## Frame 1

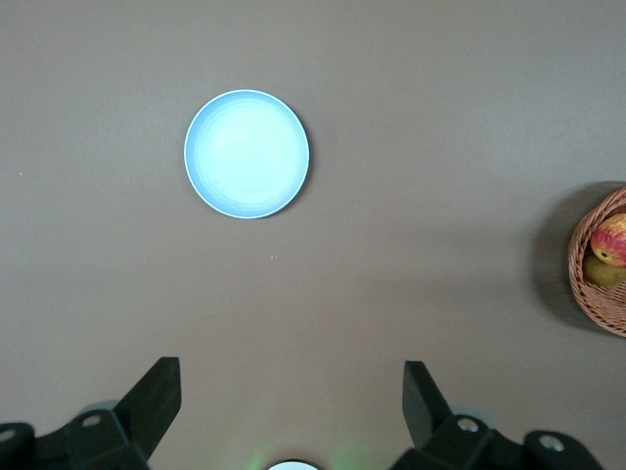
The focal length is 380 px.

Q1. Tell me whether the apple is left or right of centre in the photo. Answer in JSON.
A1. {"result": "right"}

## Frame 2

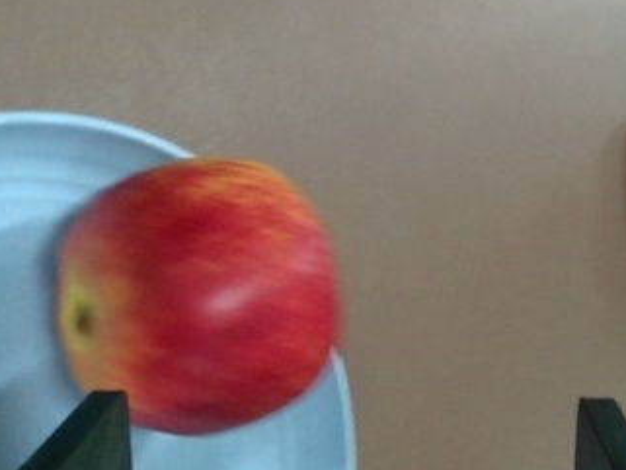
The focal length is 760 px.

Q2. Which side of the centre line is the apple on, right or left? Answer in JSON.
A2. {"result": "left"}

